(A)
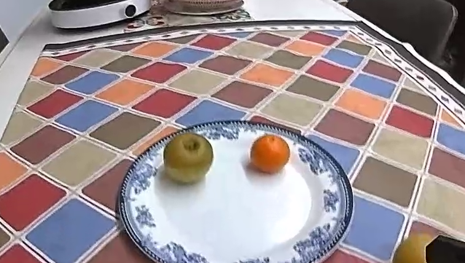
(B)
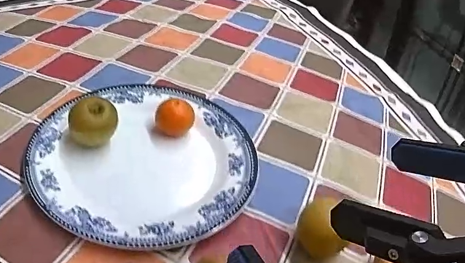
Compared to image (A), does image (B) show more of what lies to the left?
No.

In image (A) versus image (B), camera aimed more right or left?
Left.

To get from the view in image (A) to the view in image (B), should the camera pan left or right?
Right.

